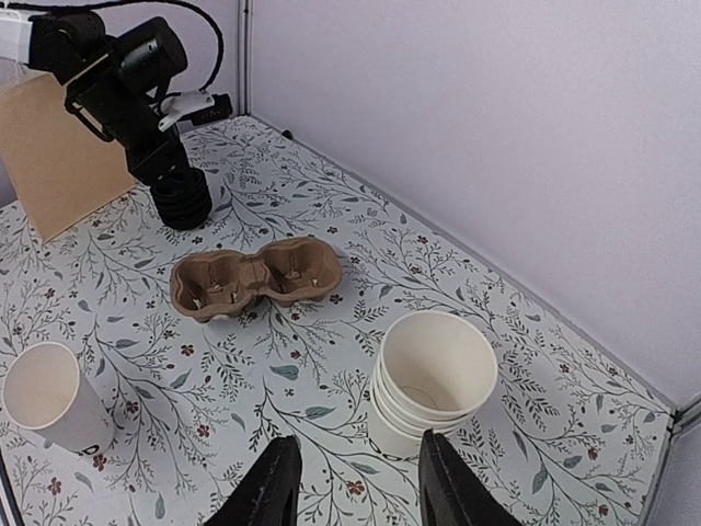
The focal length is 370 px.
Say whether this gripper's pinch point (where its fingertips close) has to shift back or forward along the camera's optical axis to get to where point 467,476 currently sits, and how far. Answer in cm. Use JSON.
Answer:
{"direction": "back", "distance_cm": 2.4}

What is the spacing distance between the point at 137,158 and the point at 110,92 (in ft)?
0.294

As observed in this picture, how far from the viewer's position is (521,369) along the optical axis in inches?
17.02

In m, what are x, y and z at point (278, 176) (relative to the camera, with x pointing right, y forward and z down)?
(-0.141, 0.693, -0.160)

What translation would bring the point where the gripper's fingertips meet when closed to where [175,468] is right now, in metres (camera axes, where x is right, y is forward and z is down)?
(-0.175, 0.207, 0.152)

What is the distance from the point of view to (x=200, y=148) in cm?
75.4

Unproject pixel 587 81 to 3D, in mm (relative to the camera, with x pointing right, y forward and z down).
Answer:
(293, 364, -223)

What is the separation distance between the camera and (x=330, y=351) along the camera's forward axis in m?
0.428

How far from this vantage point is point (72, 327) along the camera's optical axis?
39.2cm

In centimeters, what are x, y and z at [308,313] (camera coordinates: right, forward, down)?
(-5.6, 46.6, 6.7)

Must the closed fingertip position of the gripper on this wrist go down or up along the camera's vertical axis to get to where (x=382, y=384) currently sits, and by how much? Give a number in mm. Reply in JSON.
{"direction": "down", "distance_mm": 35}

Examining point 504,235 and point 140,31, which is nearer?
point 140,31

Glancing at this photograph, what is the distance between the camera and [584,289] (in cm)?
48.3

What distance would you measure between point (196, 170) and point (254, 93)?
1.509 feet

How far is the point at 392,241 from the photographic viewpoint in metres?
0.587

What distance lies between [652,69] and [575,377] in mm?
405

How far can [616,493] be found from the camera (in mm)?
304

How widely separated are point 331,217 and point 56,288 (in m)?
0.457

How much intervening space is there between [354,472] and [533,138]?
1.537 feet

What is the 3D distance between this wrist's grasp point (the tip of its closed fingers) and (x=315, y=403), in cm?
30.4

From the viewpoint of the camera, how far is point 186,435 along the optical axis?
0.328 meters

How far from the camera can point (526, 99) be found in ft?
1.436

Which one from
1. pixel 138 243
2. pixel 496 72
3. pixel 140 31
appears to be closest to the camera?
pixel 140 31

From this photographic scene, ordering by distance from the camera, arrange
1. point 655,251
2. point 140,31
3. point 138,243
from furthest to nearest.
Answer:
1. point 138,243
2. point 655,251
3. point 140,31

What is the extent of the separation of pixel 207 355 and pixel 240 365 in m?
0.042

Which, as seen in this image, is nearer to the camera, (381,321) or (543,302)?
(381,321)
